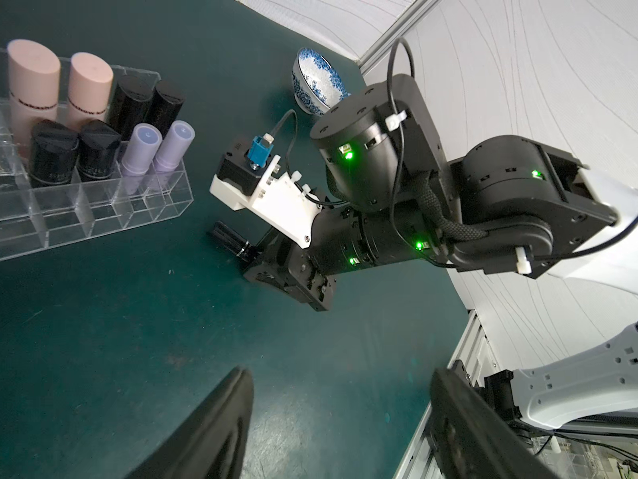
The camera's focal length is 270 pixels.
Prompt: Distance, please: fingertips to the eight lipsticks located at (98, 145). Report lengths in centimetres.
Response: 19.9 cm

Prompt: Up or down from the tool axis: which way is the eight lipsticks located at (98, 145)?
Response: up

